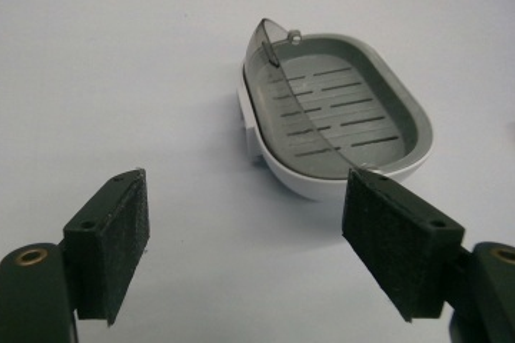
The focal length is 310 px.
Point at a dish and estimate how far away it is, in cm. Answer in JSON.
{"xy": [342, 116], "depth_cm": 18.4}
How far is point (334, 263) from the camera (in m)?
0.161
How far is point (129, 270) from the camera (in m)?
0.084
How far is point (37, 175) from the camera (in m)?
0.173
